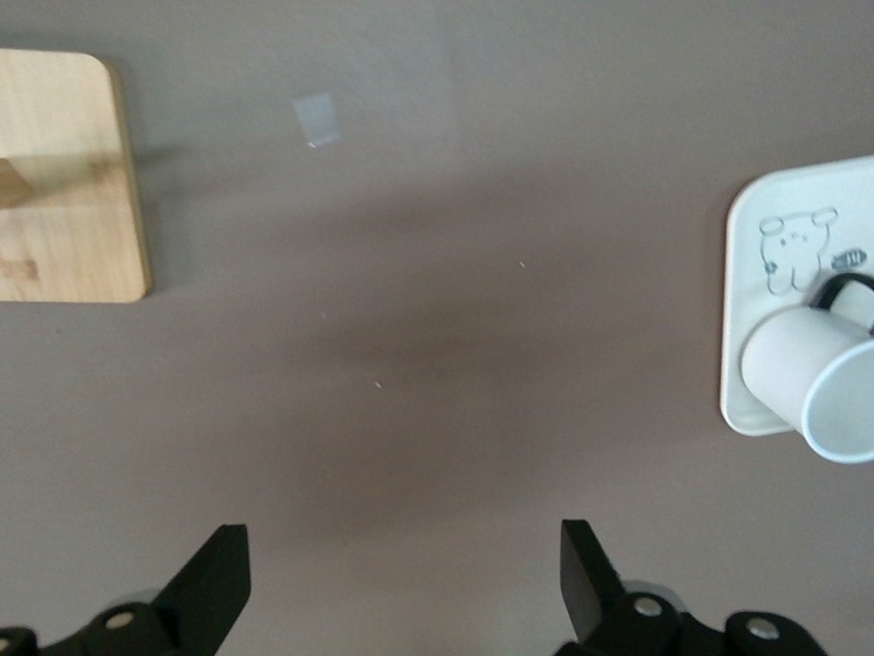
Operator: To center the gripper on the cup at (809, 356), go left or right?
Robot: right
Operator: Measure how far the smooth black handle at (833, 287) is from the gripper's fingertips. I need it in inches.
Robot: 15.5in
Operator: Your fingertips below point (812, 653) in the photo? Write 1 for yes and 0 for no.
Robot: 0
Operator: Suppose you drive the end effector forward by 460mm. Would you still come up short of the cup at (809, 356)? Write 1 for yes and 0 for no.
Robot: 0
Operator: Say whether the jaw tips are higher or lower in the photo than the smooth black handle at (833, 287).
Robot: lower
